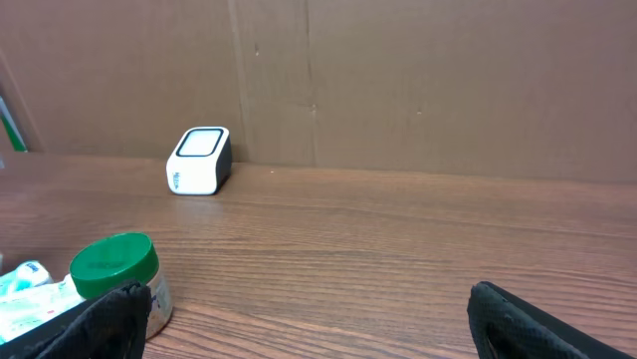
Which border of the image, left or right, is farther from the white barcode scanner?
Right.

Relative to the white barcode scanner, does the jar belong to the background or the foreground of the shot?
The foreground.

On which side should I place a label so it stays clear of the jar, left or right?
Right.

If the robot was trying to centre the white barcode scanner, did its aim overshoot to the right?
Yes.

